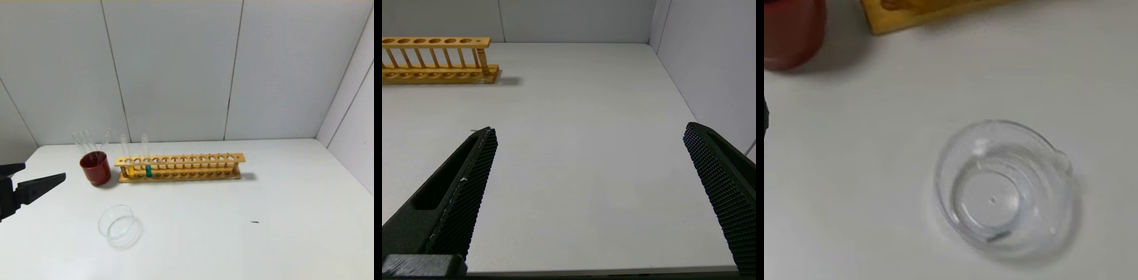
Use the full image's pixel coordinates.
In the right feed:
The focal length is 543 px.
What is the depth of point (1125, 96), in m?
0.438
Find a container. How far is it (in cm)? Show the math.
Pixel: (1006, 200)
Edge pixels: (934, 189), (1078, 189)
Size in pixels = 1078 − 934 = 144 px
True size ≈ 10.7 cm
Depth = focal length × true size / size in pixels = 543 × 10.7 / 144 = 40.3 cm
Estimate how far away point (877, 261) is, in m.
0.372
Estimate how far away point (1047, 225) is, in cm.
38.9
